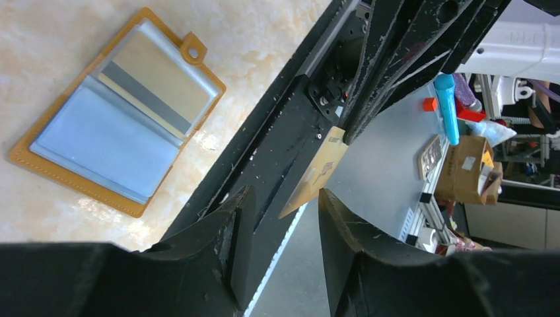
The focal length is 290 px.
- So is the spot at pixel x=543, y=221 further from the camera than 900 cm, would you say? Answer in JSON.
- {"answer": false}
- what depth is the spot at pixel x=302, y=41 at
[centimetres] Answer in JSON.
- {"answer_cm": 40.5}
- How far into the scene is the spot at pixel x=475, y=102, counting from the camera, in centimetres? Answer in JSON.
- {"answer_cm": 83.6}
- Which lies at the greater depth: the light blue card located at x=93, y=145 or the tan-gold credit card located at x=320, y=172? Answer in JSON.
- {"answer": "light blue card"}
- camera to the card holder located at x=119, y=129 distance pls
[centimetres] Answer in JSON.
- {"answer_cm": 23.8}
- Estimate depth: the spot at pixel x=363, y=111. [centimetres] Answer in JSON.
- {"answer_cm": 15.7}
